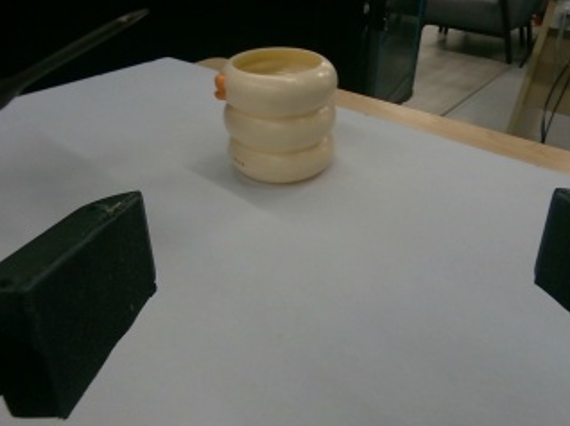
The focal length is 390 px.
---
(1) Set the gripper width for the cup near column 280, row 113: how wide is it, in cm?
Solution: 9.5 centimetres
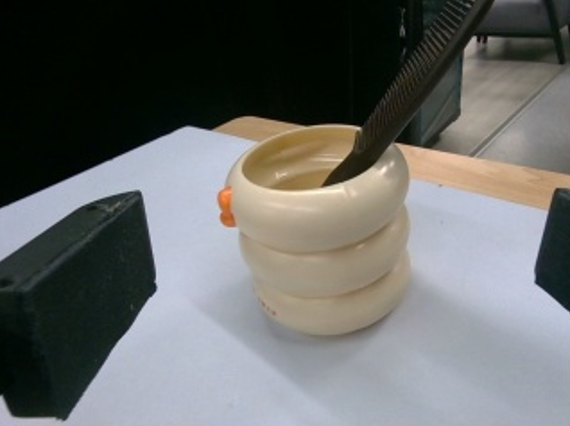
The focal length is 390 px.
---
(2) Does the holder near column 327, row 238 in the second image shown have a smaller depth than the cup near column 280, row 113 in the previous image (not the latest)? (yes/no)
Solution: yes
